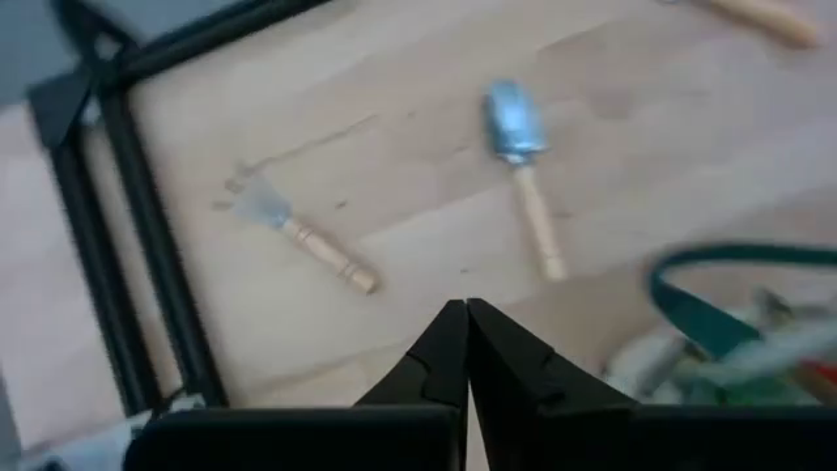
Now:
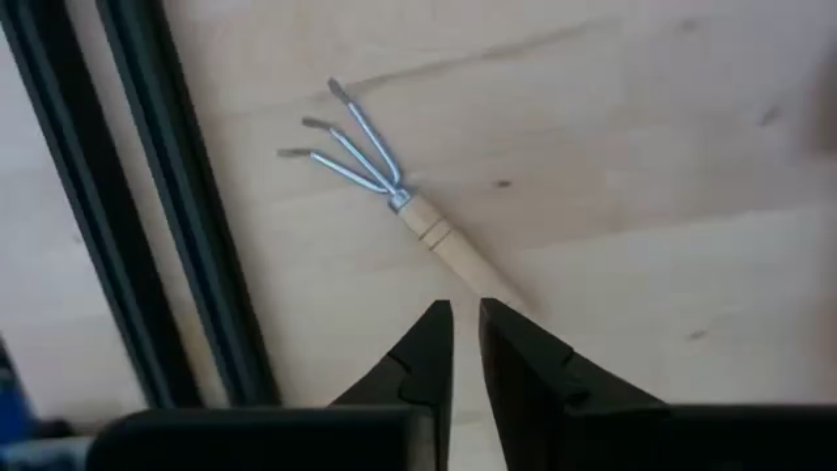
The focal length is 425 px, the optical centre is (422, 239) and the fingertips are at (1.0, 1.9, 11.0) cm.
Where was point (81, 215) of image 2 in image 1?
[86, 273]
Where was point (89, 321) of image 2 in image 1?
[82, 352]
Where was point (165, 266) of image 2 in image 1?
[139, 297]
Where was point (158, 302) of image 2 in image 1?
[134, 329]
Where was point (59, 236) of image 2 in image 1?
[67, 293]
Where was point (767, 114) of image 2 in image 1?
[459, 146]
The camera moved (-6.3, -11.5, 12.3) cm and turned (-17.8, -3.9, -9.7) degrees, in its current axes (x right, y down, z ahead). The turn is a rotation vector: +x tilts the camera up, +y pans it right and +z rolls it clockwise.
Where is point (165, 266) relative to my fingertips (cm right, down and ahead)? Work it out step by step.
Same point in image 1: (139, 297)
Lens distortion: small
With the camera's turn undone = (139, 297) rotated by (17.8, 3.9, 9.7) degrees = (179, 119)
Disparity in y = 119 − 266 = -147 px
Pixels from centre = 119 − 239 = -120 px
Depth = (focal length × move down − pixels from centre × move ahead) ÷ disparity = (425 × (-11.5) − (-120) × 12.3) ÷ (-147) = (-4887.5 − (-1476)) ÷ (-147) = -3411.5 ÷ (-147) = 23.2 cm
Right of the camera ≈ -14.2 cm
Down from the camera ≈ 1.4 cm
From the fingertips = (right, down, depth) − fingertips = (-14.2, 1.4, 23.2) − (1.0, 1.9, 11.0) = (-15.2, -0.5, 12.2) cm
Would closing now pinch that exact spot? no
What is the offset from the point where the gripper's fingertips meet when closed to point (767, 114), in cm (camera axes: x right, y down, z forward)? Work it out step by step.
Same point in image 1: (459, 146)
Lens distortion: small
With the camera's turn undone = (459, 146) rotated by (17.8, 3.9, 9.7) degrees = (525, 3)
Disparity in x = 525 − 767 = -242 px
Pixels from centre = 525 − 422 = 103 px
Depth = (focal length × move right − pixels from centre × move ahead) ÷ disparity = (425 × (-6.3) − 103 × 12.3) ÷ (-242) = (-2677.5 − 1266.9) ÷ (-242) = -3944.4 ÷ (-242) = 16.3 cm
Right of the camera ≈ 13.4 cm
Down from the camera ≈ -4.9 cm
From the fingertips = (right, down, depth) − fingertips = (13.4, -4.9, 16.3) − (1.0, 1.9, 11.0) = (12.4, -6.8, 5.3) cm
Would closing now pinch that exact spot? no
